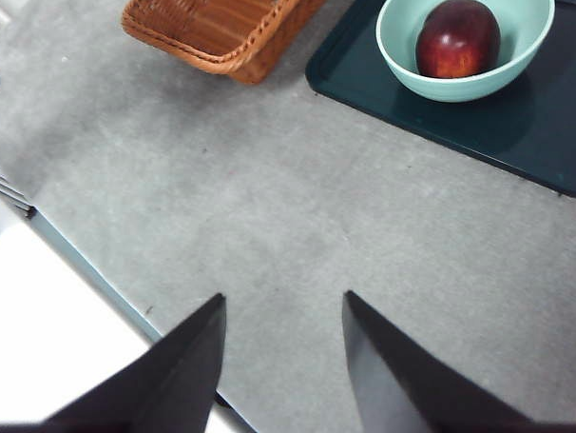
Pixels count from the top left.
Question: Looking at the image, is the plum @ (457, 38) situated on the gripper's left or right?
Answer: right

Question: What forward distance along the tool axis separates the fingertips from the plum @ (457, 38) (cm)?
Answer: 22.0

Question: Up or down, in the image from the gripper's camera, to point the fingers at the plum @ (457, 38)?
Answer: up

